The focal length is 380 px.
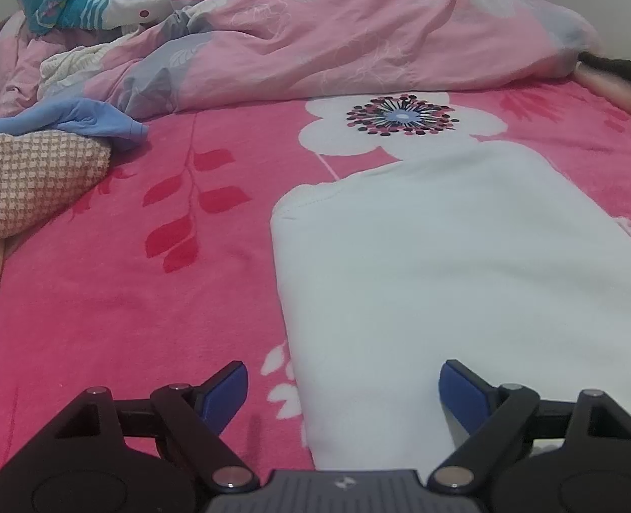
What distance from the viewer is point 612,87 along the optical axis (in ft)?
1.495

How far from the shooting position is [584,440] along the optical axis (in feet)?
0.186

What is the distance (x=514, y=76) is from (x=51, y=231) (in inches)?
26.65

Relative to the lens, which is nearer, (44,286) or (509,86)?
(44,286)

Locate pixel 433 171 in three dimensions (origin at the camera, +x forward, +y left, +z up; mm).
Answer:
(261, -85, 63)

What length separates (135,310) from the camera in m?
0.249

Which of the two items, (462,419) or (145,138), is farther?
(145,138)

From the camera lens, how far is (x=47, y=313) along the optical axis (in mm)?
260

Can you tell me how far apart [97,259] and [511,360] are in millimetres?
329

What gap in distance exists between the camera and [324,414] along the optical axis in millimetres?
148

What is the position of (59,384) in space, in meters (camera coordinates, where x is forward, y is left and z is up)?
(0.206, 0.180, -0.084)

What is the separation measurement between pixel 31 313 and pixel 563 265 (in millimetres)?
407

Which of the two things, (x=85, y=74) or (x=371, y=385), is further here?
(x=85, y=74)

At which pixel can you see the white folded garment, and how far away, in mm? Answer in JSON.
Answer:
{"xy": [471, 278], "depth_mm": 183}

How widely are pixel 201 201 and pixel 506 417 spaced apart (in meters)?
0.324

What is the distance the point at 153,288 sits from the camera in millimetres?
263

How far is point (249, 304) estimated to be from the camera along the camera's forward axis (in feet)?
0.791

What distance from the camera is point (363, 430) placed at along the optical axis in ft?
0.441

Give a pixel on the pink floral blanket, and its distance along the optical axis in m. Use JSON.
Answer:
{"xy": [104, 298], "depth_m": 0.263}

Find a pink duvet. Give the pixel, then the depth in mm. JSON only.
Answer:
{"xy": [341, 26], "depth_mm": 488}
